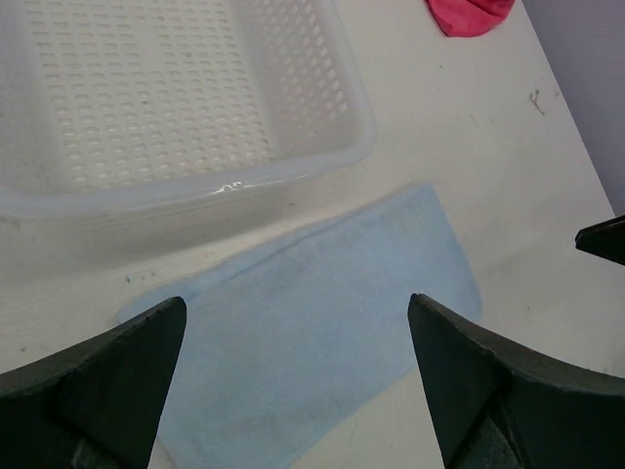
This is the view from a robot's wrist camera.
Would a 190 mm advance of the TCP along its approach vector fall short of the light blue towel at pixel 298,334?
no

